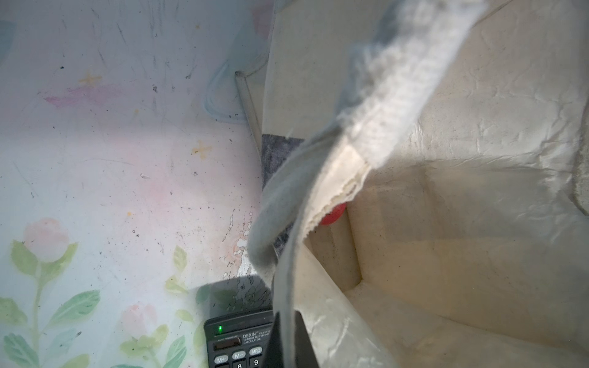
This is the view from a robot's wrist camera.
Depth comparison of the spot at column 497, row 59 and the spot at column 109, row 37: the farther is the spot at column 109, row 37.
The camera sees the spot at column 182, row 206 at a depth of 0.27 m.
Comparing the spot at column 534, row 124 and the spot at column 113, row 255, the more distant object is the spot at column 113, row 255.
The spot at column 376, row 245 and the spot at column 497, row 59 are 0.21 m apart.
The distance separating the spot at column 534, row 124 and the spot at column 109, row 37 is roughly 0.44 m.
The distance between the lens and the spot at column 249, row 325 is 0.27 m.
